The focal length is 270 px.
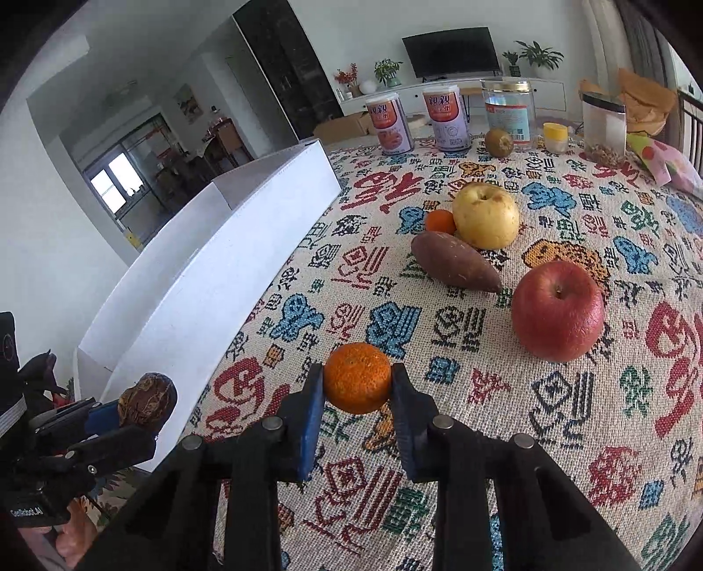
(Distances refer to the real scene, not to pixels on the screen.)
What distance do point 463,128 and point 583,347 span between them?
40.7 cm

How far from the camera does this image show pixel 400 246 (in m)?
0.283

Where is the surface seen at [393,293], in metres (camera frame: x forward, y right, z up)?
(0.245, 0.035, 0.008)

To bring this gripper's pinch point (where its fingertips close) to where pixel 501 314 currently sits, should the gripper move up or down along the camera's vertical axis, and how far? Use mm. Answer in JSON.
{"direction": "up", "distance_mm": 27}

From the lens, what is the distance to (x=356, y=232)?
1.082ft

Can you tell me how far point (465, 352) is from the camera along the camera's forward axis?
0.182 metres

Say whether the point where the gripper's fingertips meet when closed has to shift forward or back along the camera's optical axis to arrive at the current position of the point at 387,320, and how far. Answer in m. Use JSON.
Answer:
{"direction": "forward", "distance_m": 0.099}

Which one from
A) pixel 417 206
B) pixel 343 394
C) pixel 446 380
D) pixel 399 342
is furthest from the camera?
pixel 417 206

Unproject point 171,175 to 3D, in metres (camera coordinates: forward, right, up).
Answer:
(3.766, -3.413, 2.362)

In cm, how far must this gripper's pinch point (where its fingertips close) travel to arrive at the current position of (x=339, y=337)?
10.6

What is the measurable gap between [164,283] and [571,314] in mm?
611

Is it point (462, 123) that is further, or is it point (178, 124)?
point (178, 124)

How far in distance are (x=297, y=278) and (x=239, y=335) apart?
9.5cm

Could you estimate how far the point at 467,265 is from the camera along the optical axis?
0.198 m

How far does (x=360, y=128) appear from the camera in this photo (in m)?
2.327

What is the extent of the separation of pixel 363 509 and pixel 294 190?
355 mm

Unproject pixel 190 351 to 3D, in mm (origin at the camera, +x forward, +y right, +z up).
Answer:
(237, -168, -50)

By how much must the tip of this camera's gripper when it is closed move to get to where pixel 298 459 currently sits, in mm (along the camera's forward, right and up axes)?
(-66, -16, -6)

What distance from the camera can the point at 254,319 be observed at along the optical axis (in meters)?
0.294

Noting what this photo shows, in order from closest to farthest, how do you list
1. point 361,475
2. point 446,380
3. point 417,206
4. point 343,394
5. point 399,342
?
point 343,394
point 361,475
point 446,380
point 399,342
point 417,206

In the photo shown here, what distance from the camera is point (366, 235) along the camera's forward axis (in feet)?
1.048

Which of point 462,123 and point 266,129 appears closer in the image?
point 462,123

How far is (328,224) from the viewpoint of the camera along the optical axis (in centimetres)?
36.9

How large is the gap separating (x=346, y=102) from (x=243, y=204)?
3.000m

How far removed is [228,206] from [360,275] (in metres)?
0.447

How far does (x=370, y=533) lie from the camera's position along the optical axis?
0.405 ft
